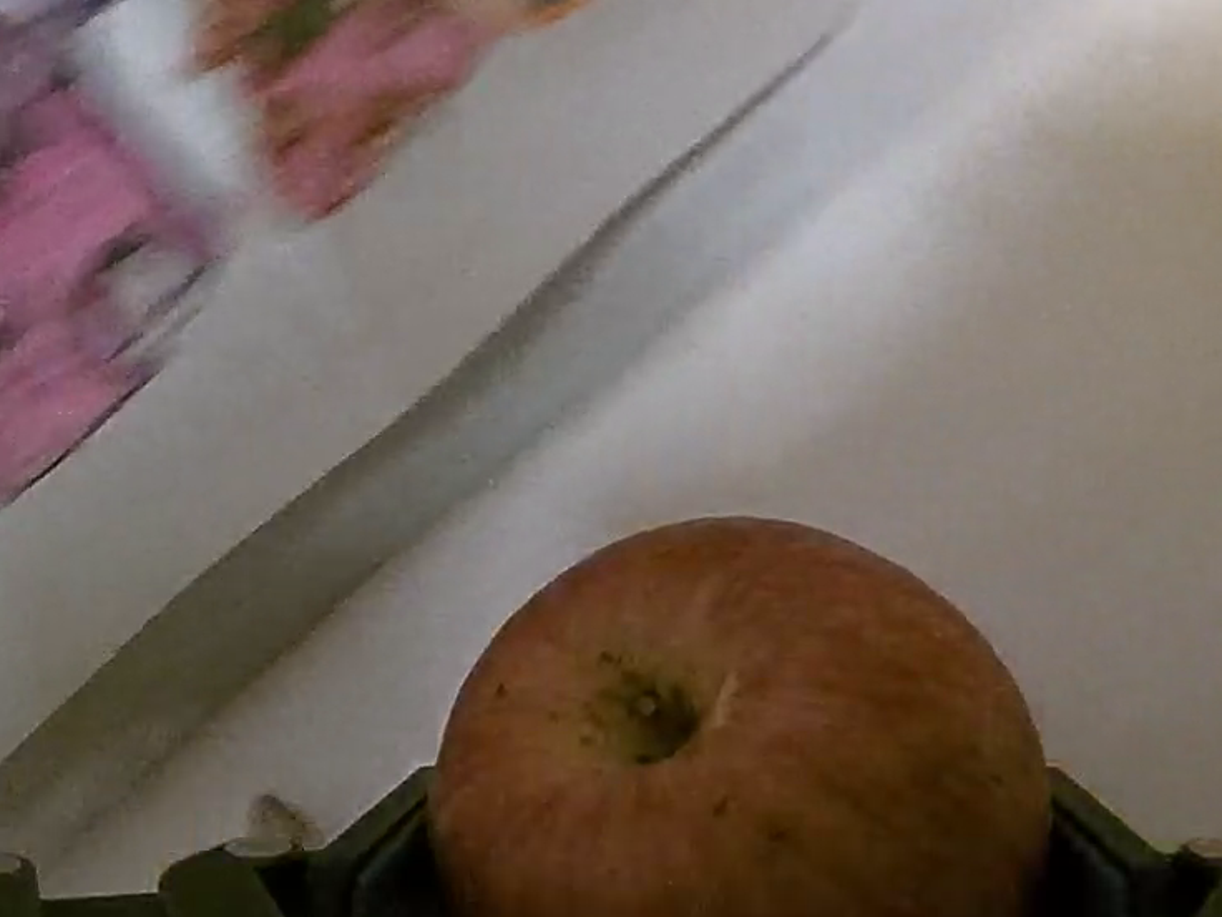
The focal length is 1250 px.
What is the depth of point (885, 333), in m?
0.251
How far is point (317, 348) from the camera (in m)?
0.215
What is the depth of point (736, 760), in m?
0.105
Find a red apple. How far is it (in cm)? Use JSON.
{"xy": [741, 834], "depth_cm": 10.3}
